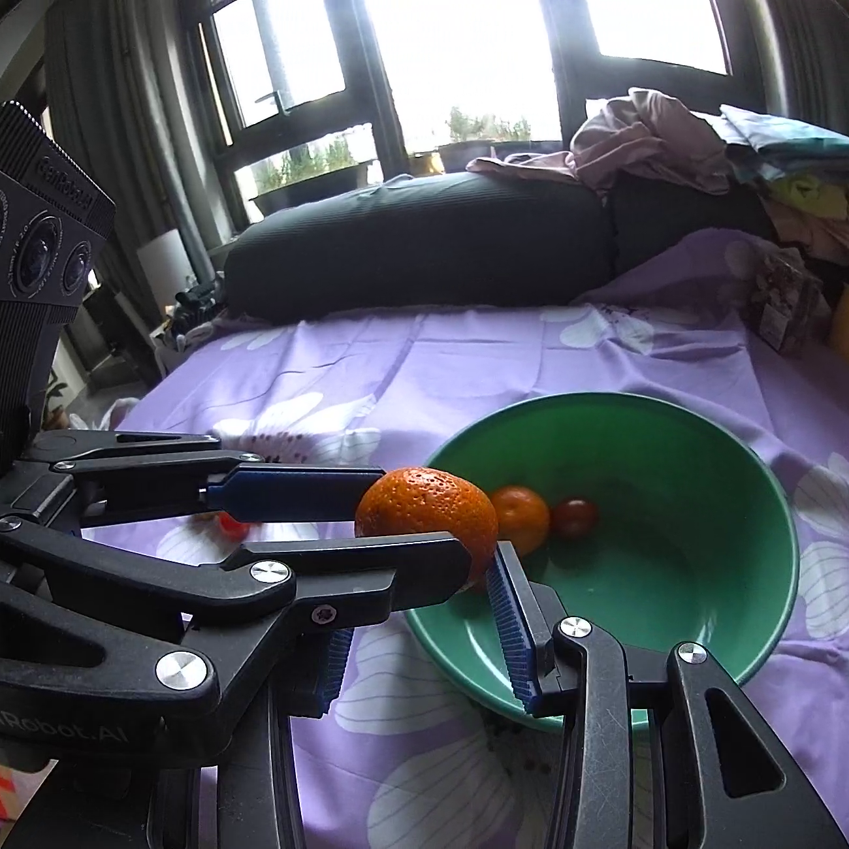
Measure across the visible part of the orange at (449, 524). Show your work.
True size ≈ 3.7 cm
Edge pixels: (368, 489), (495, 544)
Size in the image = √((495 − 368)² + (544 − 489)²) = 138 px
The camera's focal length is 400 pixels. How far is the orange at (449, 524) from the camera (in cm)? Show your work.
Distance from the camera = focal length × true size ÷ size in the image = 400 × 3.7 ÷ 138 = 10.7 cm
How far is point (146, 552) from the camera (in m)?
0.289
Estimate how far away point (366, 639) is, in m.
0.205
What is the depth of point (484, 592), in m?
0.229
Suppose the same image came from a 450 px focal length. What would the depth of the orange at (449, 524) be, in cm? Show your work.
Distance from the camera = focal length × true size ÷ size in the image = 450 × 3.7 ÷ 138 = 12.1 cm
